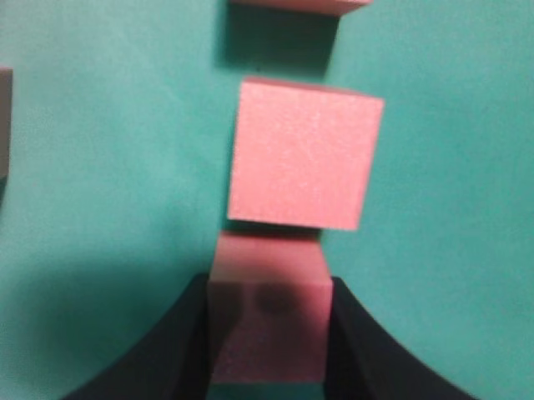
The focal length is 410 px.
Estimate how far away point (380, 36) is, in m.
0.11
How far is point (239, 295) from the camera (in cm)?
9.9
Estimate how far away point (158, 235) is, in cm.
12.4
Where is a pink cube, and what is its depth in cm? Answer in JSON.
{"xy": [306, 137], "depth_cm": 9.0}
